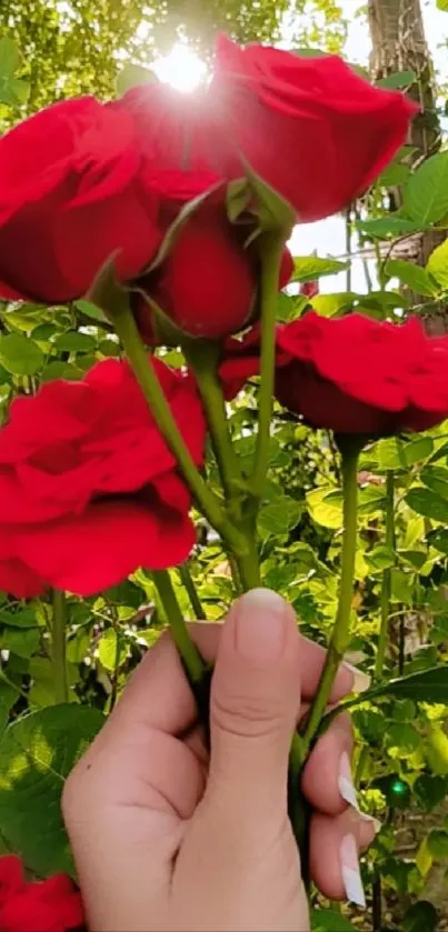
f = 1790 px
**Question:** Which is the more distant of the green rose stem at <346, 591> and the red rose at <307, 122>?
**Answer:** The green rose stem.

**Question:** Give me the depth of the surface at <259, 725>.
**Answer:** 493 millimeters.

**Question:** the camera and the surface at <40, 456> less than 700 millimeters apart? (yes/no)
**Answer:** Yes.

**Question:** the depth at the surface at <266, 671>?
**Answer:** 493 millimeters.

**Question:** Estimate the camera's range to the surface at <20, 528>.
**Answer:** 452 millimeters.

**Question:** Give me the direct distance from the green rose stem at <346, 591> to the red rose at <307, 122>.
**Answer:** 144 millimeters.

